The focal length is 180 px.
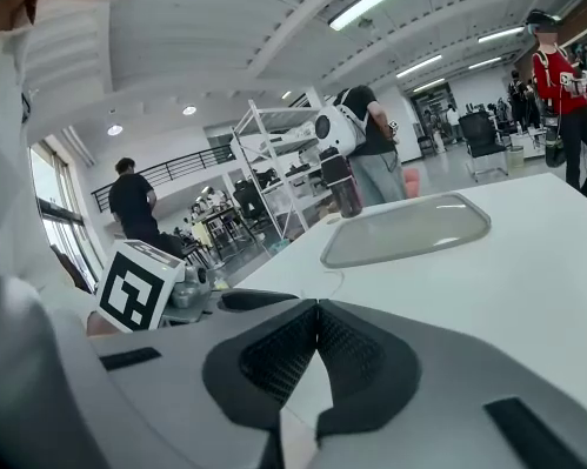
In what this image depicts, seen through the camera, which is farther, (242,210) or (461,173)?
(242,210)

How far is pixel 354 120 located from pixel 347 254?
1118mm

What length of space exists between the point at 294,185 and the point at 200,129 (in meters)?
7.597

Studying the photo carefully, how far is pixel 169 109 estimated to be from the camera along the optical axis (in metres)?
5.065

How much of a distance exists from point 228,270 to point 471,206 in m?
2.549

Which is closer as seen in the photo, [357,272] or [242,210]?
[357,272]

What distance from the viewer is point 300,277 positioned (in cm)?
41.0

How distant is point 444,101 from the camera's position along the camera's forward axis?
3.522 metres

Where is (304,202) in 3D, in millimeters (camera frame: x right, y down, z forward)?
(126, -391, 2160)

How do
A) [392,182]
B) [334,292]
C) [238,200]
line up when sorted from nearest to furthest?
[334,292], [392,182], [238,200]

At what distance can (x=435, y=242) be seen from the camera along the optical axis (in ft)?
0.874

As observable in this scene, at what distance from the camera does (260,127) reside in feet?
5.760

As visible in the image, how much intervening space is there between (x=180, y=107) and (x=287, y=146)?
636.8cm

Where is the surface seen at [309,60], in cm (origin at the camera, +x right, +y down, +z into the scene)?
(18.9, -315.8, 234.3)

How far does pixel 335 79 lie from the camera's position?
2.963 m

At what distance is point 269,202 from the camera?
2486mm

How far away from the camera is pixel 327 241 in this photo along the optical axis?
526mm

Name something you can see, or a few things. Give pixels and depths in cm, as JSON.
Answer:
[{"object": "dish", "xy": [409, 228], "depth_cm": 35.4}]
